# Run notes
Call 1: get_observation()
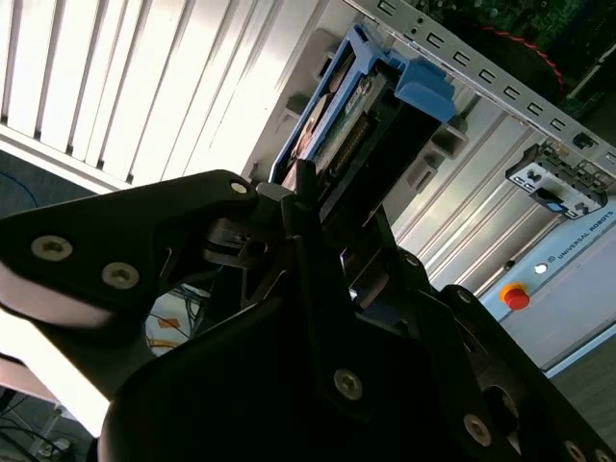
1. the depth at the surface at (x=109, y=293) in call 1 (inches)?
About 2.6in
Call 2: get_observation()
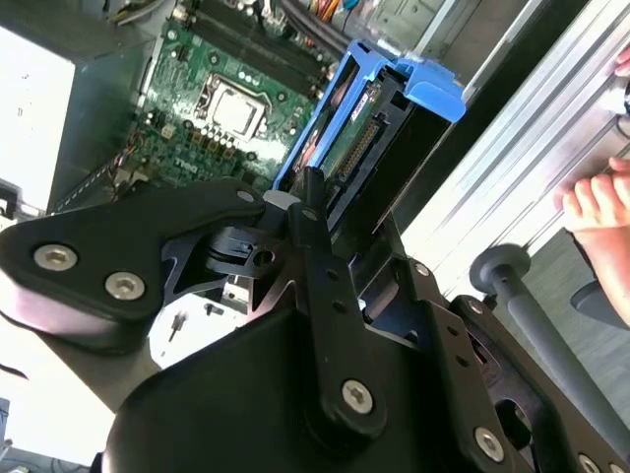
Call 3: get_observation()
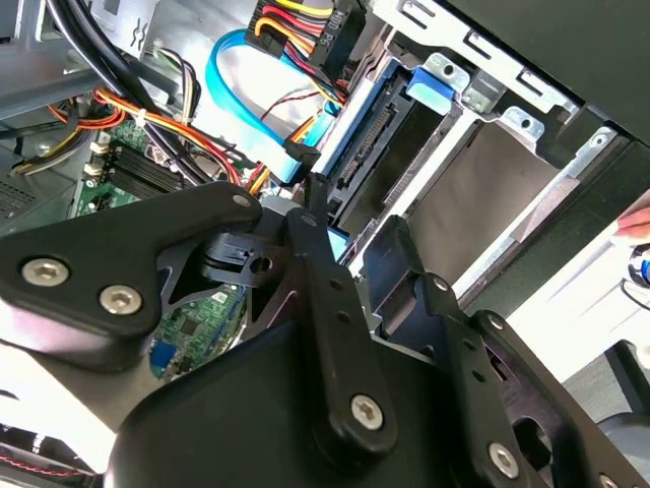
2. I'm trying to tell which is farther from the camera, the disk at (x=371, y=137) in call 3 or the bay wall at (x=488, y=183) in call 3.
The bay wall
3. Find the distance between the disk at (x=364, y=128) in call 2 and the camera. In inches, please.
About 5.2in
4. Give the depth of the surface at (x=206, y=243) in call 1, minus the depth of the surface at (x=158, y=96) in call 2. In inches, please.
-11.7in
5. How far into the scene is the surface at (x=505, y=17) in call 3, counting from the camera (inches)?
About 4.7in
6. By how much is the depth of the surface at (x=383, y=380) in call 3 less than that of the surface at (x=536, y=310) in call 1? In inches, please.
18.6in
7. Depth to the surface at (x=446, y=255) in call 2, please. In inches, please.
About 20.6in
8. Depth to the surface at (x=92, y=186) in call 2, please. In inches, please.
About 15.4in
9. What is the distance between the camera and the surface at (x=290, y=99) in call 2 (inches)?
About 15.8in
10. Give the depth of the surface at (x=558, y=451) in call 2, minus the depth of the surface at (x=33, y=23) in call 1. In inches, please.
-12.8in
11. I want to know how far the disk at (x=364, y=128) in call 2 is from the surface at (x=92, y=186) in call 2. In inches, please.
About 14.0in
